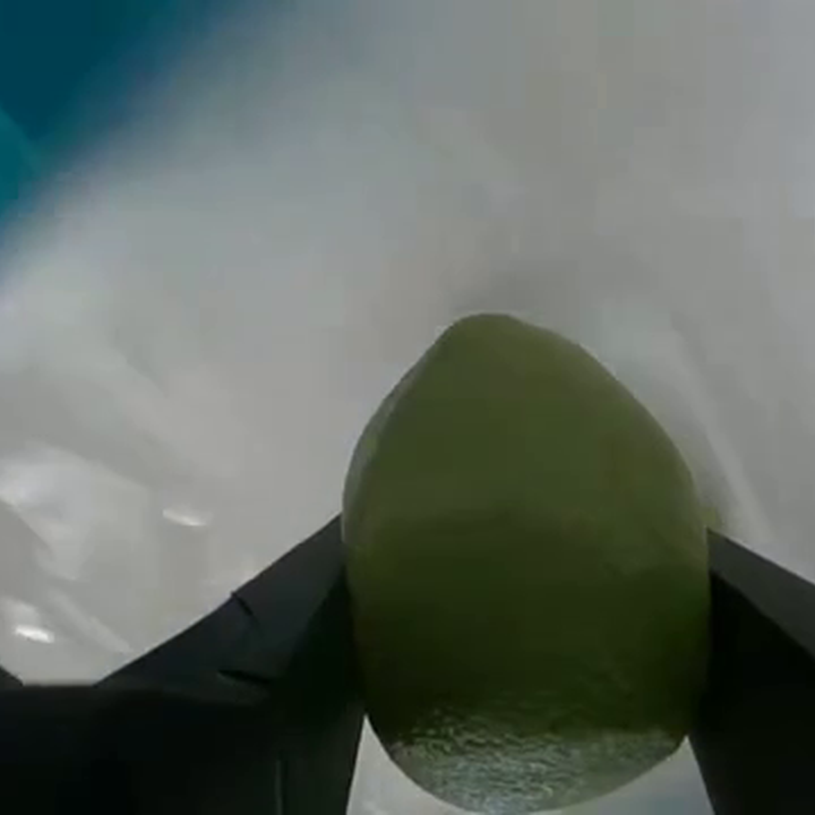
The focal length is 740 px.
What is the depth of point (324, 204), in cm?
19.9
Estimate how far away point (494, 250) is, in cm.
20.0
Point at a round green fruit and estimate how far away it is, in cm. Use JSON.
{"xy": [519, 544], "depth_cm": 7.4}
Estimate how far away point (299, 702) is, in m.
0.06
